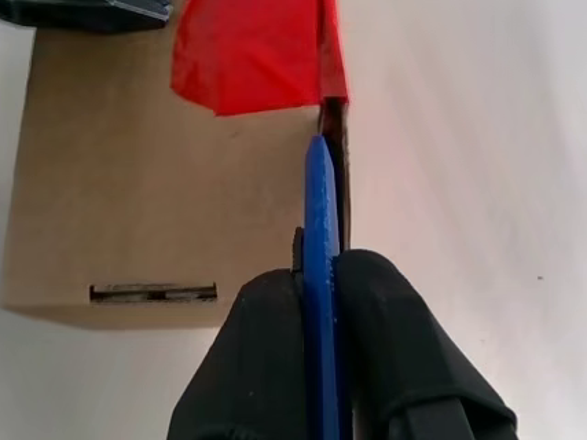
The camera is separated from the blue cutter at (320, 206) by 9.6 cm.
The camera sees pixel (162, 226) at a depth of 12.9 cm.
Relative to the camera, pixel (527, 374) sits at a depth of 18.4 cm.
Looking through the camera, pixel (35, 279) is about 12.9 cm away.
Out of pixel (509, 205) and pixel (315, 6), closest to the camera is pixel (315, 6).
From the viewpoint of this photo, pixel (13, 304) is 12.8 cm away.
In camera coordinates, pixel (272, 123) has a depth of 13.2 cm.
